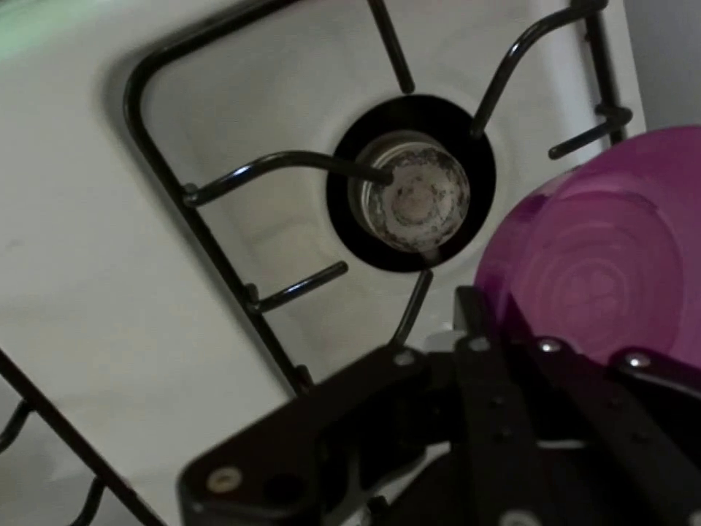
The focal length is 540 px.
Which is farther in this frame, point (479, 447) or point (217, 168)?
point (217, 168)

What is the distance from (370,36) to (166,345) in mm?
187

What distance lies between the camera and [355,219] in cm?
30.7

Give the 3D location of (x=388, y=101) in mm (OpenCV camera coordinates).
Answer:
(20, -86, 284)

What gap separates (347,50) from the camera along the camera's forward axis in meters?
0.27

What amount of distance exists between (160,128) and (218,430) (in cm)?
16.4

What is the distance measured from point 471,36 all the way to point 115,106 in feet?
0.59

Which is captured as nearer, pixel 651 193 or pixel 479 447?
pixel 479 447

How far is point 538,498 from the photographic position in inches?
2.81

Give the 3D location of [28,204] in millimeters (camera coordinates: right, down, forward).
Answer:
(-141, -26, 245)

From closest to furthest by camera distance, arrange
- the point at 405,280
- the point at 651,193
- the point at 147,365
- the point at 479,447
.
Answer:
1. the point at 479,447
2. the point at 651,193
3. the point at 147,365
4. the point at 405,280

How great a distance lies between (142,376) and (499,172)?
0.741ft

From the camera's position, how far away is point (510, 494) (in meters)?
0.07

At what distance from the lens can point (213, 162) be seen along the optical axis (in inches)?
10.45

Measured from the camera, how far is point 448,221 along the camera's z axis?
30.8 cm

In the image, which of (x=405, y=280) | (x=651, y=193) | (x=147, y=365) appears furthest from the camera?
(x=405, y=280)

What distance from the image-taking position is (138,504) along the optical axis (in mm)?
304

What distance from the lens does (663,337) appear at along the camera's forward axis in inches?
7.81

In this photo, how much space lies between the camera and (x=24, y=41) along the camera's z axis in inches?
8.85

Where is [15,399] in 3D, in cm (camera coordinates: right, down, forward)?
(-17.4, 7.1, 29.0)

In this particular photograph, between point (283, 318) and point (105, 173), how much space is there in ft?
0.39

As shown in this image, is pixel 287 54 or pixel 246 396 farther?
pixel 246 396

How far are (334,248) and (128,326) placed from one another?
114 mm
